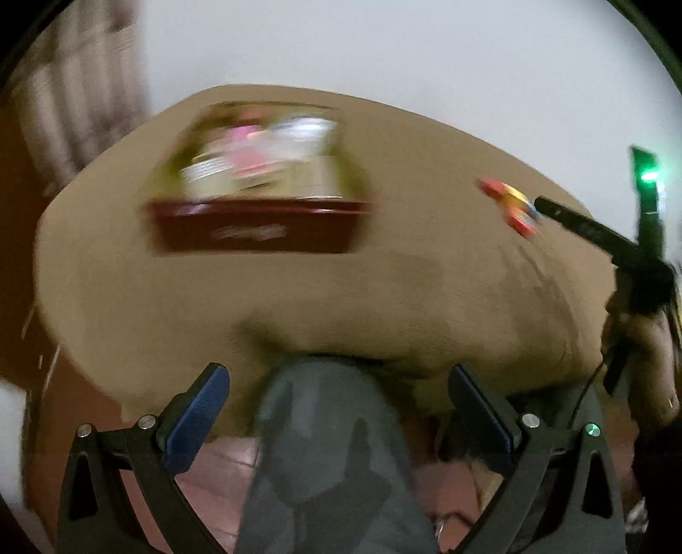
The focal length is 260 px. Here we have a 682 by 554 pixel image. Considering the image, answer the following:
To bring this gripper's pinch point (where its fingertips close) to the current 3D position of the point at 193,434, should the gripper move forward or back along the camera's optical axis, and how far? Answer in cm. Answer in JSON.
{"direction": "back", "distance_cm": 6.3}

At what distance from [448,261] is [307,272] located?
0.369ft

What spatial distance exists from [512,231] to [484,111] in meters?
0.455

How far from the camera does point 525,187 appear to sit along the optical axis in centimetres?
35.1

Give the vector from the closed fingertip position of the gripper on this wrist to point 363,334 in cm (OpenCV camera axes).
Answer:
(1.5, -0.8, 2.6)

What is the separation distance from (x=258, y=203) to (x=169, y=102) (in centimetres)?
80.1

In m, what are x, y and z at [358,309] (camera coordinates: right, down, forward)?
(0.011, 0.012, 0.159)

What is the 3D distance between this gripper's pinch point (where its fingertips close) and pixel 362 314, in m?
0.037

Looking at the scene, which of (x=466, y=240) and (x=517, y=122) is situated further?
(x=517, y=122)

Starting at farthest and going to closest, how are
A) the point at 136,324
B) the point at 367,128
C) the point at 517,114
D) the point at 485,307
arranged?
the point at 517,114, the point at 367,128, the point at 485,307, the point at 136,324

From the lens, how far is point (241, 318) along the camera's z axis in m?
0.145

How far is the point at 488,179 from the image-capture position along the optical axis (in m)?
0.316

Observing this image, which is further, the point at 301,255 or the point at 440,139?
the point at 440,139

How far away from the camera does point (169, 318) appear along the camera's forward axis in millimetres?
136

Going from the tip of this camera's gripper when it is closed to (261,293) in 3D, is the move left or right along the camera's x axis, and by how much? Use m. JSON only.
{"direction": "left", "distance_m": 0.047}

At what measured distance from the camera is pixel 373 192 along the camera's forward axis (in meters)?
0.227

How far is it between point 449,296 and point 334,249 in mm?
90

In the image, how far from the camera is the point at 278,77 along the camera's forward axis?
0.488 m

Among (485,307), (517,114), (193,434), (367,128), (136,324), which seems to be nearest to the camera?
(193,434)

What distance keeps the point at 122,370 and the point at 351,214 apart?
18.9 centimetres

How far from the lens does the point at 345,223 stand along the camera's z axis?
17.9 cm

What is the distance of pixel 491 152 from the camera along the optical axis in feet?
1.340

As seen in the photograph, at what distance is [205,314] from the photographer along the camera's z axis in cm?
14.2

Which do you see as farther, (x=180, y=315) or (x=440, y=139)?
(x=440, y=139)

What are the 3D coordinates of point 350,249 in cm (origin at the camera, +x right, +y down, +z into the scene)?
(0.8, -2.8, 18.3)

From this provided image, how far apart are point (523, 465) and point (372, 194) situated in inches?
8.82

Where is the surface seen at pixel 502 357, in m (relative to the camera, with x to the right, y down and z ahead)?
(0.122, 0.050, 0.164)
